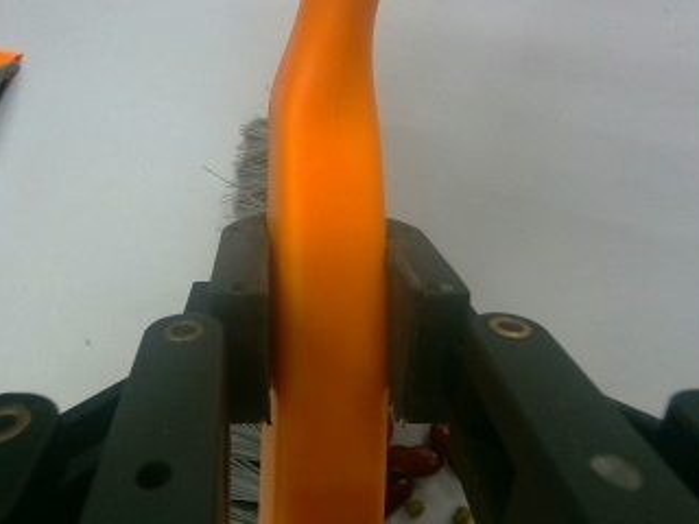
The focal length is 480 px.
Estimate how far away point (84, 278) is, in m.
0.181
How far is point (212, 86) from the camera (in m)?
0.184
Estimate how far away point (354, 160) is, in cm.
8.3
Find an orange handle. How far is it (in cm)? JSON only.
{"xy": [324, 450], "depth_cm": 8.0}
